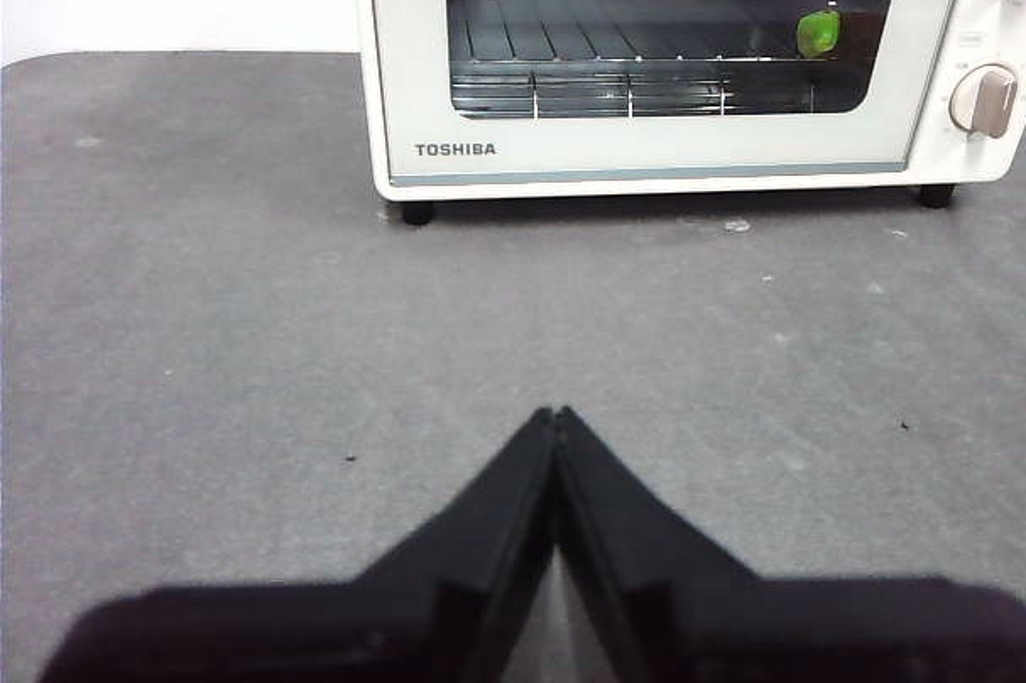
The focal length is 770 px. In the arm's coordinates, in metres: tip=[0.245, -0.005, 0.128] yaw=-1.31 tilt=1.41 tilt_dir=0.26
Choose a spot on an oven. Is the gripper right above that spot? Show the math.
Oven: pixel (881, 65)
Going straight down, the gripper lands: below the picture
Offset right in the picture ≈ 0.173 m
Offset up in the picture ≈ 0.317 m
Picture right, in the arm's axes = (cos(yaw), sin(yaw)) = (cos(-1.31), sin(-1.31)) = (0.258, -0.966)
Picture up, in the arm's axes = (-sin(yaw), cos(yaw)) = (0.966, 0.258)
Move = offset right × picture right + offset up × picture up = 0.173 × (0.258, -0.966) + 0.317 × (0.966, 0.258) = (0.351, -0.085) m
Goal = tip + move = (0.245, -0.005) + (0.351, -0.085) = (0.596, -0.090) m
Length of the move = √(0.351² + (-0.085)²) = 0.361 m
Lined up (within 0.02 m)? 0.361 ≥ 0.02, so no
